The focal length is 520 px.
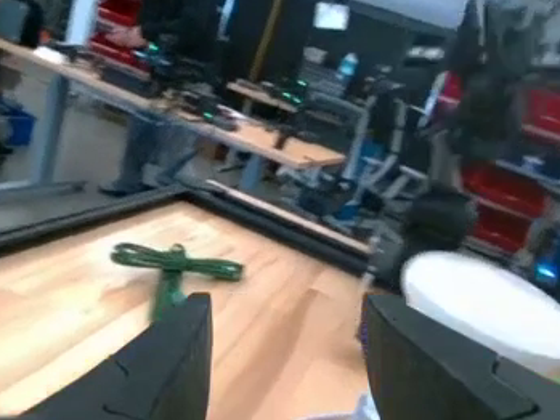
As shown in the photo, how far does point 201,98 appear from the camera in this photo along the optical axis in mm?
2497

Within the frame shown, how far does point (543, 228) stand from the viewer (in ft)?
14.887

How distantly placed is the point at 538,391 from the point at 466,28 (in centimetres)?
54.6

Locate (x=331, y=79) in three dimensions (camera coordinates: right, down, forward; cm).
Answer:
(46.9, -122.0, 495.6)

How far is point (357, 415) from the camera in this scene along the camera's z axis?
333 millimetres

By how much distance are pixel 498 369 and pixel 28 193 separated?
331.3 cm

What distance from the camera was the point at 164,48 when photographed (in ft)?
8.504

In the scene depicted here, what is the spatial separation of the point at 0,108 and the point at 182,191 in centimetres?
302.0

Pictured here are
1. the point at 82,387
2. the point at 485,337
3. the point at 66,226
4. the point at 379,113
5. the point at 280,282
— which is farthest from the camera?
the point at 379,113

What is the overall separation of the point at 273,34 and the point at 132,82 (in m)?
2.769

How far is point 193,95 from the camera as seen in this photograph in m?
2.505

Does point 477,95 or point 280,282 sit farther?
point 280,282

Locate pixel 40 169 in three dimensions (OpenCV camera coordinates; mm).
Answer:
(-1489, -255, 3137)

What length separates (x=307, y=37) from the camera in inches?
194.57

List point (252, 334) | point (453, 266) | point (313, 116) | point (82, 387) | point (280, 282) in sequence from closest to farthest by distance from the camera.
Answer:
point (82, 387), point (453, 266), point (252, 334), point (280, 282), point (313, 116)

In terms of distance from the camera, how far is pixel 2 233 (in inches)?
19.52

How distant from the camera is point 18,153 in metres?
3.518

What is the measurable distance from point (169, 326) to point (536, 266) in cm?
462.3

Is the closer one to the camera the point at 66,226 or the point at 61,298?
the point at 61,298

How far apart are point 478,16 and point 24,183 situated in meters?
3.014

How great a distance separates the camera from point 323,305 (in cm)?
63.8

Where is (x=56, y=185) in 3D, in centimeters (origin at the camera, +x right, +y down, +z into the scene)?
(-140.2, -15.6, 317.1)

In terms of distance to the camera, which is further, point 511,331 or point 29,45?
point 29,45
